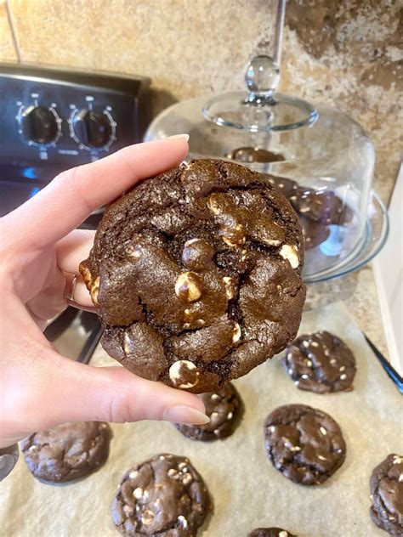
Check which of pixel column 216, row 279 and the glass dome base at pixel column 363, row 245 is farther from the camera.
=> I think the glass dome base at pixel column 363, row 245.
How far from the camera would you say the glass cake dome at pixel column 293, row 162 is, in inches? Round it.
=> Around 32in.
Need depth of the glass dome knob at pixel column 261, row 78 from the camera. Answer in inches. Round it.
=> Estimated at 31in.
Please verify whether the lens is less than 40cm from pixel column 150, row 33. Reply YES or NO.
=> NO
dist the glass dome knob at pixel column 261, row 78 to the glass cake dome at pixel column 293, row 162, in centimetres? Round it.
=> I get 9cm.
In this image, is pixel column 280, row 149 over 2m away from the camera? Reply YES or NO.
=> NO
